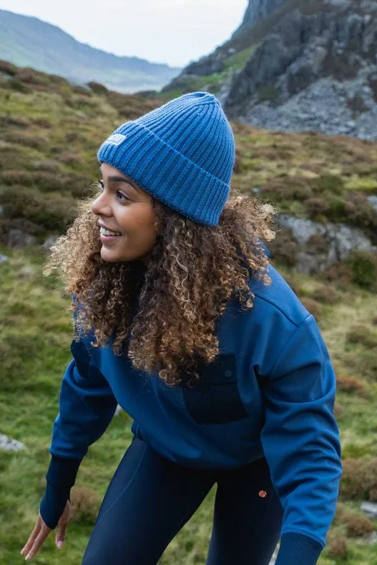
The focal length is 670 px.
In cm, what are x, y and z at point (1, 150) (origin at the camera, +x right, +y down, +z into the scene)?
(-476, -332, 1854)

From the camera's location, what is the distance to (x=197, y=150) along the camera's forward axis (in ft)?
7.92

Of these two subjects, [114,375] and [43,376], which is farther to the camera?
[43,376]

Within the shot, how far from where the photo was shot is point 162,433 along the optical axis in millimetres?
2564

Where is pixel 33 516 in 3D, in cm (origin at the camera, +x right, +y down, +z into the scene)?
(-159, 240, 673)

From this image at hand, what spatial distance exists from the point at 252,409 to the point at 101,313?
699mm

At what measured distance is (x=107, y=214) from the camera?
8.03 feet

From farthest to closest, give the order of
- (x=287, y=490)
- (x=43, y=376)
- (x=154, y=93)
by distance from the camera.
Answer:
(x=154, y=93), (x=43, y=376), (x=287, y=490)

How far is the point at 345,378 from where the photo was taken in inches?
443

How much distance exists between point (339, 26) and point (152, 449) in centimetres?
6590

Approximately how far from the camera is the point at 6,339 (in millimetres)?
10598

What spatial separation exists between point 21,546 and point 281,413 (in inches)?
193

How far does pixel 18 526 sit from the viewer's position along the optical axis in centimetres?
661

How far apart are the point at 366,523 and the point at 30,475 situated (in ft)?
12.6

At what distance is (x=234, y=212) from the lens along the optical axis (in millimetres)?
2656

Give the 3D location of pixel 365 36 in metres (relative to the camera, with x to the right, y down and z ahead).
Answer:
(15.67, -21.39, 61.05)

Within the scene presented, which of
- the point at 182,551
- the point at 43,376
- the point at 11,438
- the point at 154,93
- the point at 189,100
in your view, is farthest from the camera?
the point at 154,93

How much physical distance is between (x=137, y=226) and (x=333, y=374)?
0.90 m

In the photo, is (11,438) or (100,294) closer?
(100,294)

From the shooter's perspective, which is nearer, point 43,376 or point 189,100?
point 189,100

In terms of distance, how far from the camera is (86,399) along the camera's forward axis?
9.76 ft

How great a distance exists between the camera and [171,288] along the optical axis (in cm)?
232

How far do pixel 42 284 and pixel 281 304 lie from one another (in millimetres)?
11047
